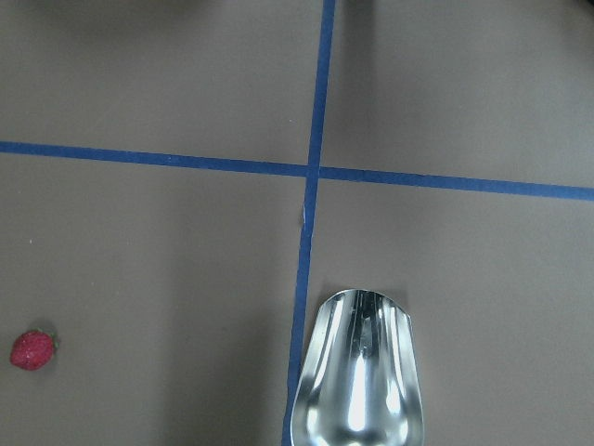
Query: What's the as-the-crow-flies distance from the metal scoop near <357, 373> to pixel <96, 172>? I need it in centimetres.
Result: 27.6 centimetres.
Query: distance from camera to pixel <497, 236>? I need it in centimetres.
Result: 34.8 centimetres.
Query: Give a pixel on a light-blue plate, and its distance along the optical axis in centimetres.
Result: Can't see any light-blue plate.
